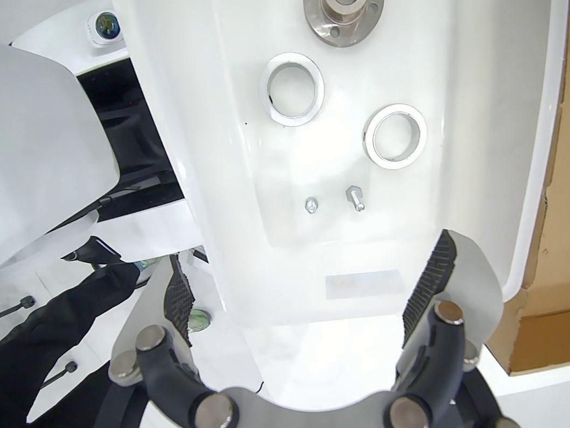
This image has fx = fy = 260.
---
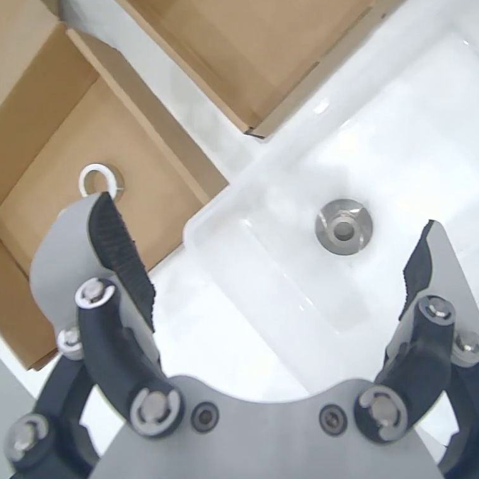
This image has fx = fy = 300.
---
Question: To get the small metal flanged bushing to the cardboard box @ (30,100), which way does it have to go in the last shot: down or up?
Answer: Up

